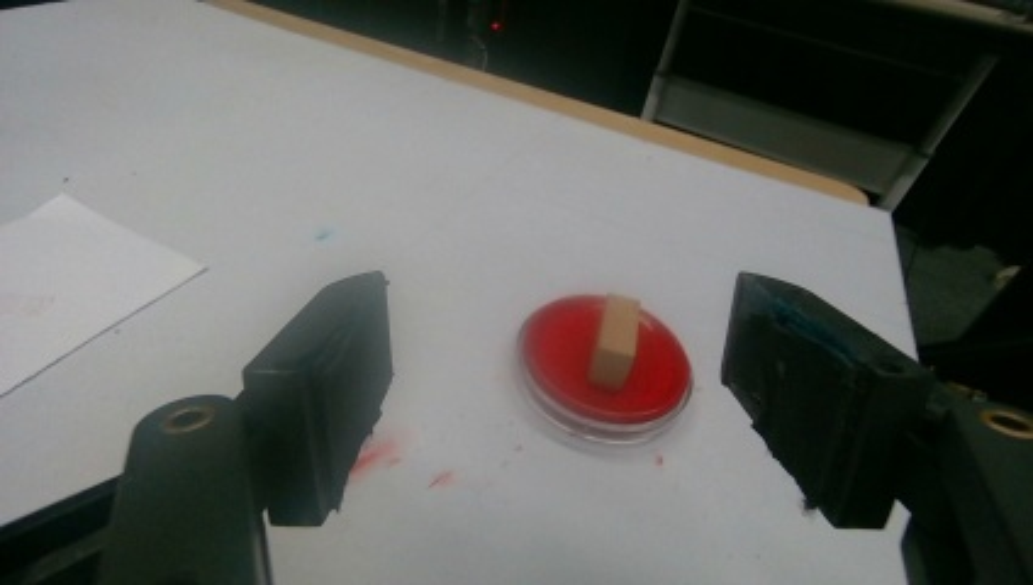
Can I get the width of the block? -> 0.6 inches
In the real world, how long is the block? -> 1.6 inches
